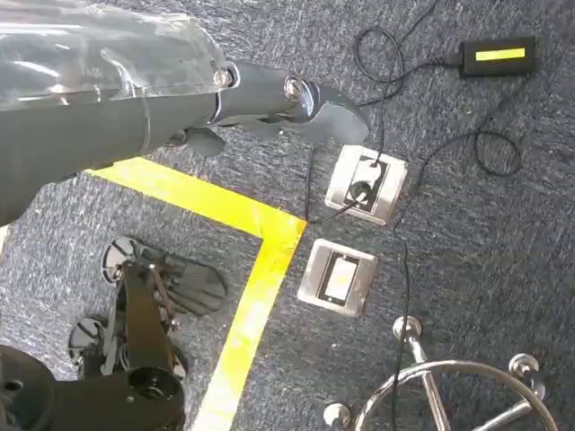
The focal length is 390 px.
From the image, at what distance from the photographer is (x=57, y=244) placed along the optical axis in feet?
2.431

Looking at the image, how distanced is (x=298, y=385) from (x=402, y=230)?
345 millimetres

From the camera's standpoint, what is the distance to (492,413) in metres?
0.713

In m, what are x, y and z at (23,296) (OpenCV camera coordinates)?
(-0.528, 0.163, 0.753)

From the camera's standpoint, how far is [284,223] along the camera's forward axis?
705mm

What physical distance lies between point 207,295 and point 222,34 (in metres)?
0.471

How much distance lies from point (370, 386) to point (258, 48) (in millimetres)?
643

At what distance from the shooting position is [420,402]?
2.364ft

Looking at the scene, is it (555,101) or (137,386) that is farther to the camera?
(555,101)

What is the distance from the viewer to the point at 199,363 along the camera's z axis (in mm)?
737

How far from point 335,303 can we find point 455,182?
29.7 centimetres

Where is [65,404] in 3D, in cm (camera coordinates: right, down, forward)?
(-16.4, 13.9, 27.7)

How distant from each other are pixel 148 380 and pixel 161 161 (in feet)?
1.472

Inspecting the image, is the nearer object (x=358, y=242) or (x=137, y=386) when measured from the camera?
(x=137, y=386)

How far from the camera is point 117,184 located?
72.2 centimetres

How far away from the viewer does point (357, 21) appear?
66.6cm

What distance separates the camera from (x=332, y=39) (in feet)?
2.201

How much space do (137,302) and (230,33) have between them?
0.478m

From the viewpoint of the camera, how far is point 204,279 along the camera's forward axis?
0.715m

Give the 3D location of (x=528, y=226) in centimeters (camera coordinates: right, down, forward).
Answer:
(41.0, 1.9, 67.6)
